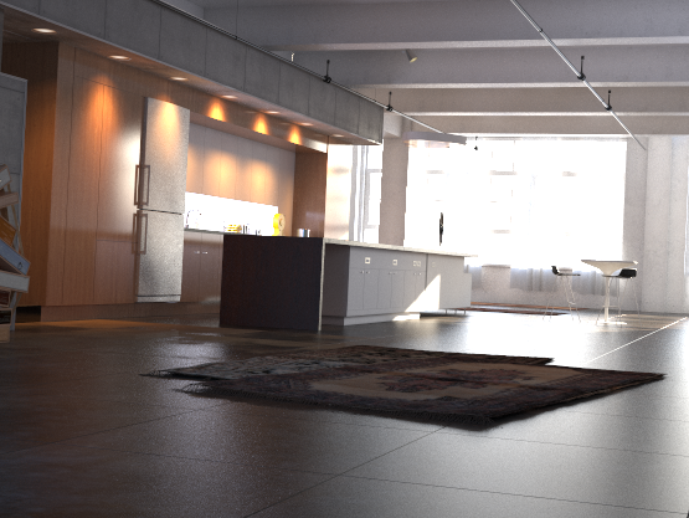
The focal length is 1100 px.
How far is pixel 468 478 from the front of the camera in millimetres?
3601

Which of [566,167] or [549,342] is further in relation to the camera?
[566,167]

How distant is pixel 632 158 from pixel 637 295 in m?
2.97

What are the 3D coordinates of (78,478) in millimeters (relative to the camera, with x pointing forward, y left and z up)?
(3363, 800, -664)

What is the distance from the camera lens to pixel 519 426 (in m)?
4.88

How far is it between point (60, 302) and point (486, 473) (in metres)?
7.95

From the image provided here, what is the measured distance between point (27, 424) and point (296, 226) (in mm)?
13152

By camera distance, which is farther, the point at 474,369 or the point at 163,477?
the point at 474,369

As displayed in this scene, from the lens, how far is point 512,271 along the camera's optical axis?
2428 centimetres

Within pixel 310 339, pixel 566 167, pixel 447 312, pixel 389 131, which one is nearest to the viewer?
pixel 310 339

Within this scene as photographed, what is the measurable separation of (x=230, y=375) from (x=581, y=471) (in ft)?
9.55

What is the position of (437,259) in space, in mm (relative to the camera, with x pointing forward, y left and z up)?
(15802, -1346, -1)

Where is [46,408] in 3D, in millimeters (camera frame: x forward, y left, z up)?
(4858, 1296, -650)

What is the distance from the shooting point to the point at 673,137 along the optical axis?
829 inches

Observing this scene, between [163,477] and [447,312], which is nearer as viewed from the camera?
[163,477]

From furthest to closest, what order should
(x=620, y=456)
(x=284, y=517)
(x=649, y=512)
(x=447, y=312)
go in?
(x=447, y=312)
(x=620, y=456)
(x=649, y=512)
(x=284, y=517)

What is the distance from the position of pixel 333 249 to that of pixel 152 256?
2030 mm

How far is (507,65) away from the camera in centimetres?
1604

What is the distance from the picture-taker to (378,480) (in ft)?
11.6

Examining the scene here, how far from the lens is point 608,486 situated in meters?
3.56

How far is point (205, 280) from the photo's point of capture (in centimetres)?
1374

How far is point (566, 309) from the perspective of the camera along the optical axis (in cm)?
2202

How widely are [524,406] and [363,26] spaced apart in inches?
362
